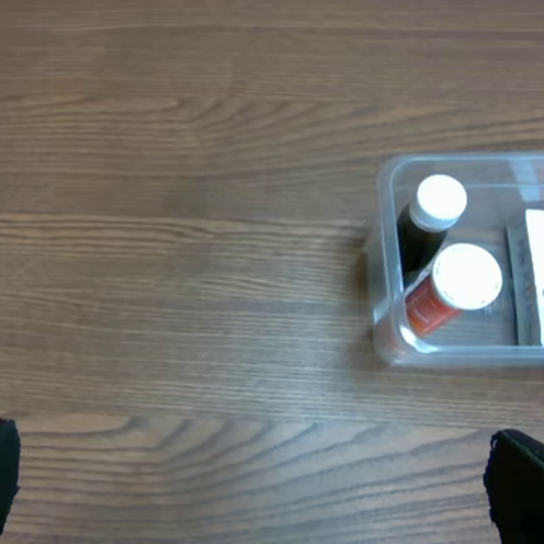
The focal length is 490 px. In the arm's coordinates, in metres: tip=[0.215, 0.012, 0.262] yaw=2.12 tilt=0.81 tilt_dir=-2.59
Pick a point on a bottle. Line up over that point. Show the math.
Bottle: at (458, 289)
Spot straight below the gripper: (245, 450)
Offset right in the picture ≈ 0.104 m
Offset up in the picture ≈ 0.077 m
Picture right, in the arm's axes = (cos(yaw), sin(yaw)) = (cos(2.12), sin(2.12)) = (-0.522, 0.853)
Picture up, in the arm's axes = (-sin(yaw), cos(yaw)) = (-0.853, -0.522)
Move = offset right × picture right + offset up × picture up = 0.104 × (-0.522, 0.853) + 0.077 × (-0.853, -0.522) = (-0.120, 0.049) m
Goal = tip + move = (0.215, 0.012) + (-0.120, 0.049) = (0.095, 0.061) m
Length of the move = √((-0.120)² + 0.049²) = 0.130 m
Already lined up (within 0.02 m)? 0.130 ≥ 0.02, so no
